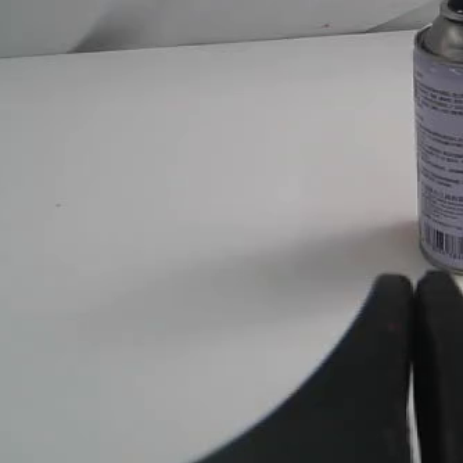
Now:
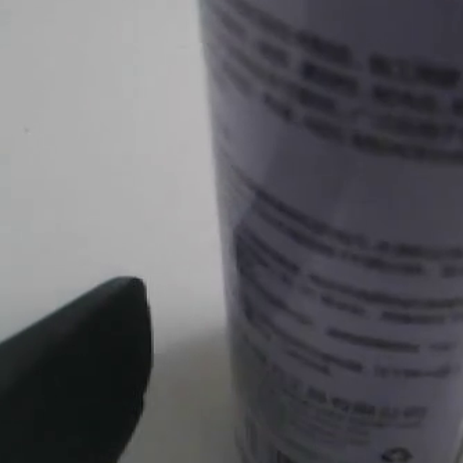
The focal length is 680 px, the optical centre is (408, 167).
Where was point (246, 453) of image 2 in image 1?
[424, 247]
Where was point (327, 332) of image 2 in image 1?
[448, 170]
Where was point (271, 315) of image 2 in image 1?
[433, 170]
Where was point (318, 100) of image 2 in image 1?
[443, 104]
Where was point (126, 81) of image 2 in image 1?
[353, 137]
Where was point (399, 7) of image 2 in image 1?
[457, 83]
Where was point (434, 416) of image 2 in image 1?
out of view
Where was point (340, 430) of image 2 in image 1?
[455, 210]
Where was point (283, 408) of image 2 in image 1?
[437, 207]
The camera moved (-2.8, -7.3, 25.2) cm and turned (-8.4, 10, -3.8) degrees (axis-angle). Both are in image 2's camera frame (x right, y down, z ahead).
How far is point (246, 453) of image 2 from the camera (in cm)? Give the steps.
Same point in image 1: (424, 247)
Lens distortion: small
With the camera's turn undone = (424, 247) rotated by (8.4, -10, 3.8) degrees = (303, 144)
Disparity in y = 144 - 453 = -309 px
Pixels from centre = 144 - 167 = -23 px
Depth = (focal length * move down - pixels from centre * move ahead) / disparity = (680 * (-7.3) - (-23) * 25.2) / (-309) = (-4964 - (-579.6)) / (-309) = -4384.4 / (-309) = 14.2 cm
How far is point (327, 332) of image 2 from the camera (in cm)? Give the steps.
Same point in image 1: (448, 170)
Lens distortion: small
With the camera's turn undone = (448, 170) rotated by (8.4, -10, 3.8) degrees = (332, 68)
Disparity in y = 68 - 332 = -264 px
Pixels from centre = 68 - 167 = -99 px
Depth = (focal length * move down - pixels from centre * move ahead) / disparity = (680 * (-7.3) - (-99) * 25.2) / (-264) = (-4964 - (-2494.8)) / (-264) = -2469.2 / (-264) = 9.4 cm
